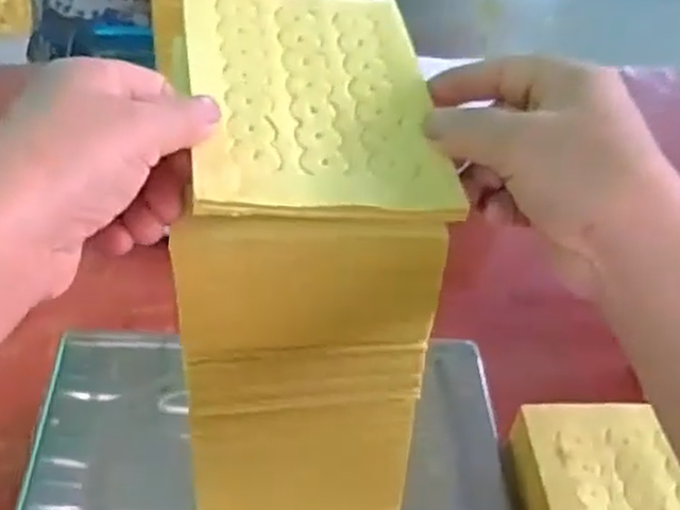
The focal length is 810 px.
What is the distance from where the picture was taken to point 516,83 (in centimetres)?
37.2

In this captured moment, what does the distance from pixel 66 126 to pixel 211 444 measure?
202 millimetres

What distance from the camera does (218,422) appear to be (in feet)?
1.341

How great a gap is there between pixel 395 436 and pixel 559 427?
12.4 cm

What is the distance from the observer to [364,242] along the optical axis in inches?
13.90

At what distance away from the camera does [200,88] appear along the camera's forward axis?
36.9 centimetres

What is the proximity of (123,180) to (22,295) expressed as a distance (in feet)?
0.180

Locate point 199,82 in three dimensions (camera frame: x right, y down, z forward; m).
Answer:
(-0.065, -0.078, 0.370)

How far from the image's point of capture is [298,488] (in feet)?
1.493

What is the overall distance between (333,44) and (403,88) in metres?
0.046

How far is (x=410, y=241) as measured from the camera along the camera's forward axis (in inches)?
13.94

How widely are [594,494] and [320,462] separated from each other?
16.4 cm

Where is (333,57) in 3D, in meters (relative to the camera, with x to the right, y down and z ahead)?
(-0.004, -0.098, 0.410)

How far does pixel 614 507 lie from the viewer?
1.564 ft

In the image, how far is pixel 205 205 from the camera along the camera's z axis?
32.4 centimetres

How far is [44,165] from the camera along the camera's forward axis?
270 mm

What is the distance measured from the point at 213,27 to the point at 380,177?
0.395 ft

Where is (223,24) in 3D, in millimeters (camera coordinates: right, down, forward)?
(-59, -114, 405)
